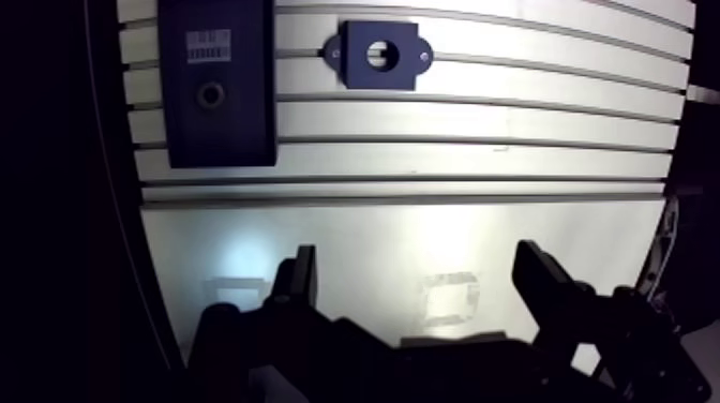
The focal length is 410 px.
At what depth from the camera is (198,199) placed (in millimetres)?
495

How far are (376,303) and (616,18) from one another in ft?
1.715

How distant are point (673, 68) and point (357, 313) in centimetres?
61.1

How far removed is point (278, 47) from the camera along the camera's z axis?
0.422m

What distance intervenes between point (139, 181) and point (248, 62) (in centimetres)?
20.8

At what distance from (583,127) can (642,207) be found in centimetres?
19.5

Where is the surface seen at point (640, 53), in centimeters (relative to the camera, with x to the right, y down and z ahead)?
(41.3, -21.3, 43.5)

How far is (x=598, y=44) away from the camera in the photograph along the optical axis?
431 mm

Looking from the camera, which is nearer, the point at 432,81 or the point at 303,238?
the point at 432,81

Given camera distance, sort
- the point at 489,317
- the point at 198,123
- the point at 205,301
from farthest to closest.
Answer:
the point at 489,317 > the point at 205,301 > the point at 198,123

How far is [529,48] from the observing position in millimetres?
434

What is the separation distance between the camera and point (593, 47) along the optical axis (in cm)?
43.3

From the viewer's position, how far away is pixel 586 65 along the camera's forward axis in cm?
44.4

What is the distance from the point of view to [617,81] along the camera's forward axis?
45.6cm

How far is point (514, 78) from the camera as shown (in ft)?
1.477

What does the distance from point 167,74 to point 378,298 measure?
400 millimetres

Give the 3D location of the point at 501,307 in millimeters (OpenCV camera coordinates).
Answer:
(245, 157, 593)

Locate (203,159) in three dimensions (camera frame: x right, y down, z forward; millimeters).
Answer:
(-161, -53, 449)

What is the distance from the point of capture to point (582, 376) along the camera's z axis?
87 millimetres

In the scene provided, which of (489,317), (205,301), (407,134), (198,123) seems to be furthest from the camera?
(489,317)

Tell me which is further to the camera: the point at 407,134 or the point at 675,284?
the point at 675,284

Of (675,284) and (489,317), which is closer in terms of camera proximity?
(489,317)

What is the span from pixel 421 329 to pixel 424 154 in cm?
27.4
